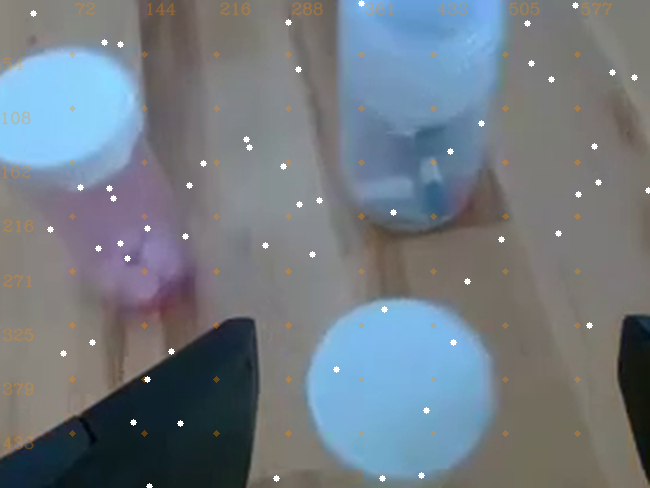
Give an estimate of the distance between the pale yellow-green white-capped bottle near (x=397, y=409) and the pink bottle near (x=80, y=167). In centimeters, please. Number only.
6.7
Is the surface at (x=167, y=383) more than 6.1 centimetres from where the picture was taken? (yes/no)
Yes.
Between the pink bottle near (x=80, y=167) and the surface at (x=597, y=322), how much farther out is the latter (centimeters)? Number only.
4.5
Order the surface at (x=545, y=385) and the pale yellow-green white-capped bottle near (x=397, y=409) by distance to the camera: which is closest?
pale yellow-green white-capped bottle near (x=397, y=409)
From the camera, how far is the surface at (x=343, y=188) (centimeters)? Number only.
19.3
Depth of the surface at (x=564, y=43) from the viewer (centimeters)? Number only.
21.5
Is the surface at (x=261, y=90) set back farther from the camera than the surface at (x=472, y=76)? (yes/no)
Yes.
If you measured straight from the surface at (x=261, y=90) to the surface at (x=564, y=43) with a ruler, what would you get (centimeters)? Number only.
8.8
